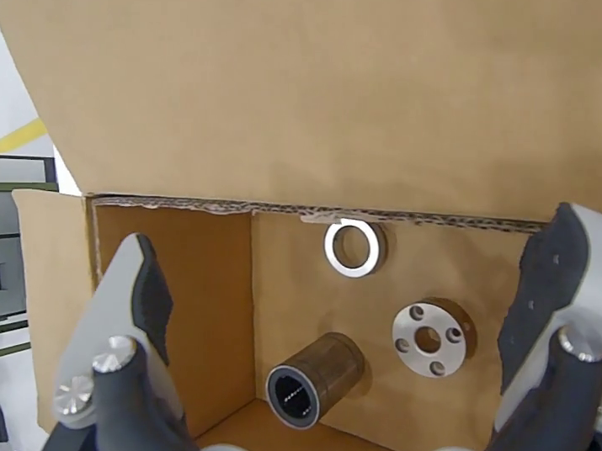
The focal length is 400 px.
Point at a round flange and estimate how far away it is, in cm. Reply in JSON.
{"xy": [434, 336], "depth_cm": 30.5}
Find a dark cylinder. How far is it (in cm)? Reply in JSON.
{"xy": [311, 379], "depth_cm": 29.4}
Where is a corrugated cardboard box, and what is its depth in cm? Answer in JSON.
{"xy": [392, 9], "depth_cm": 11.0}
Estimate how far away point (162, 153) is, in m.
0.18
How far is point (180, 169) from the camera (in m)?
0.18
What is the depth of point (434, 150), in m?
0.12
